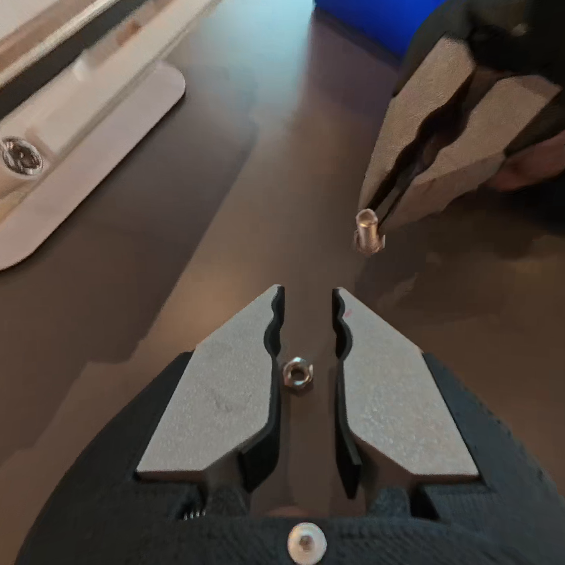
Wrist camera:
quick q: the small silver nut seen at (298, 374) farther from cam than the bolt seen at (367, 232)? (Y/N)
Y
From this vantage point, how far off is point (462, 103) in cm?
17.5 cm
Is point (554, 65) more than 30 cm from where the picture was taken? (Y/N)
N
